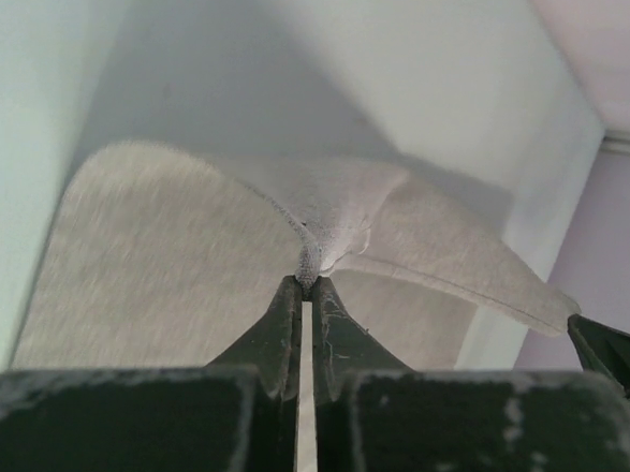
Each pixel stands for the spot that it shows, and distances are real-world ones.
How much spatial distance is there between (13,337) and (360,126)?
0.23 metres

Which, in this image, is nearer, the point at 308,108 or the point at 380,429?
the point at 380,429

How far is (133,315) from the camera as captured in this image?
0.24 meters

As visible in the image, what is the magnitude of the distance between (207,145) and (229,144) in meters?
0.01

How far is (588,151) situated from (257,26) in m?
0.64

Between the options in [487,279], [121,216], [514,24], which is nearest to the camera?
[121,216]

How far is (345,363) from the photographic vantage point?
0.08 meters

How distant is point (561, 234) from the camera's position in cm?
72.5

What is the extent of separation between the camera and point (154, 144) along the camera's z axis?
0.22 metres

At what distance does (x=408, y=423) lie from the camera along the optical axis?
3.2cm

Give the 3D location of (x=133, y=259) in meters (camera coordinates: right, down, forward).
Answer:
(-0.091, 0.012, 0.232)

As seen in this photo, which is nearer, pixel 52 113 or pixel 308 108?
pixel 52 113

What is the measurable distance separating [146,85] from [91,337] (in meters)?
0.13

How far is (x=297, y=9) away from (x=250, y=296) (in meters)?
0.17

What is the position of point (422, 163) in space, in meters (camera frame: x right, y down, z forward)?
(0.090, -0.061, 0.387)

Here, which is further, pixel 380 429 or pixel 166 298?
pixel 166 298

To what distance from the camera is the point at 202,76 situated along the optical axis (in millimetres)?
226

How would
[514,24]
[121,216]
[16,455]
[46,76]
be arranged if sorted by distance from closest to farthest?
[16,455] < [46,76] < [121,216] < [514,24]

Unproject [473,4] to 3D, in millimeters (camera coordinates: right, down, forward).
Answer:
(128, -186, 367)

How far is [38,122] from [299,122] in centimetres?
14.2

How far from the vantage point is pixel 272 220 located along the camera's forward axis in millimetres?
287

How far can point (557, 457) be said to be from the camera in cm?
3.0

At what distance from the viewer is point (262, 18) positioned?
0.24 meters
